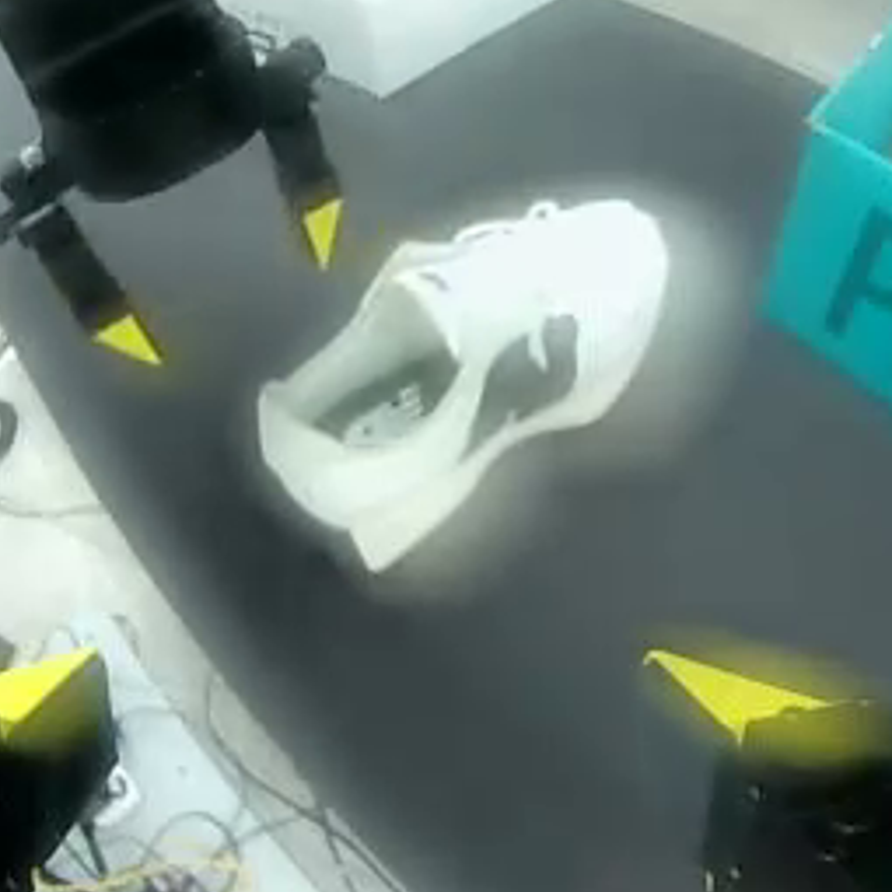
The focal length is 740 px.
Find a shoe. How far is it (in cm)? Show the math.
Location: (494, 337)
Opposite edges: (396, 251), (526, 438)
Apparent span = sqrt((526 - 396)^2 + (438 - 251)^2) = 228 px
True span: about 11.9 cm
Depth = focal length * true span / apparent span = 740 * 11.9 / 228 = 38.6 cm
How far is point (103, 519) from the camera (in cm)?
133.3
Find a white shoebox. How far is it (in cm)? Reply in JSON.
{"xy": [411, 12], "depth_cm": 60.3}
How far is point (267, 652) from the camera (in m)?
0.385
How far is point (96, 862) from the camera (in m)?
0.874
